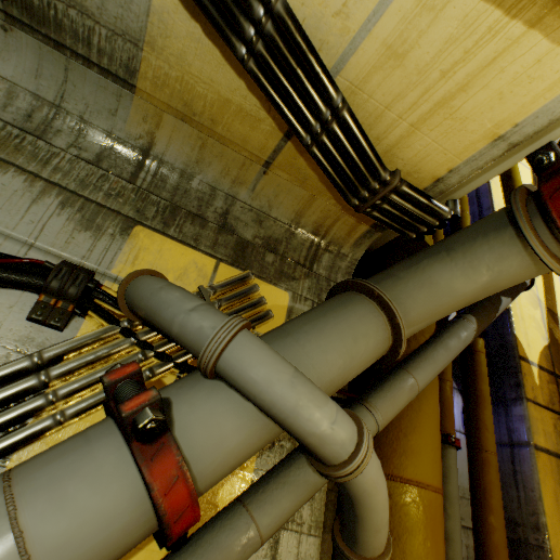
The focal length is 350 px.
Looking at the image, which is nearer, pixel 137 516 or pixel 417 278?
pixel 137 516

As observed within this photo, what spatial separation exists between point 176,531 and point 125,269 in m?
1.54

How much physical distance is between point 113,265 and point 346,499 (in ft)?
6.33

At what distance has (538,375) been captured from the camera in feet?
13.8

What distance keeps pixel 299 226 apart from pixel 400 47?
1509 millimetres

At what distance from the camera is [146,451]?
1293 mm

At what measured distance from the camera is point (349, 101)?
210 centimetres

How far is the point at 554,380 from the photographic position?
4.31 m

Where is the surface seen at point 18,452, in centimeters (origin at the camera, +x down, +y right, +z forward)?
(86, -131, 171)

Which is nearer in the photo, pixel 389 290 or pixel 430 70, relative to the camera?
pixel 430 70

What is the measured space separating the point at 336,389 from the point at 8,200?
7.56 ft

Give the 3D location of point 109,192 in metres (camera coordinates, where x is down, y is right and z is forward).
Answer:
(-0.64, -1.22, 2.42)

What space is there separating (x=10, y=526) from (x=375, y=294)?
6.57ft

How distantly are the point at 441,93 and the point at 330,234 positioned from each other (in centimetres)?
138

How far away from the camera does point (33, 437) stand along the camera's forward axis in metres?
1.70

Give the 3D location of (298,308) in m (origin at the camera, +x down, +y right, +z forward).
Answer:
(0.22, 0.15, 2.86)

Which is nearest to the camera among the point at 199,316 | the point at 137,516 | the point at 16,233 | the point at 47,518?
the point at 47,518

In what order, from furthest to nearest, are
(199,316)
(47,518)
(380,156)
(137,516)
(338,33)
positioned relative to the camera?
(380,156) → (338,33) → (199,316) → (137,516) → (47,518)

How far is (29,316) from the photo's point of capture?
1.88 m

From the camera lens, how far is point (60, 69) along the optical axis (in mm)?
2231

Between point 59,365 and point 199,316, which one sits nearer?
point 199,316

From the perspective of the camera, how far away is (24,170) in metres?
2.18

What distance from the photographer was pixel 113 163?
8.16 feet
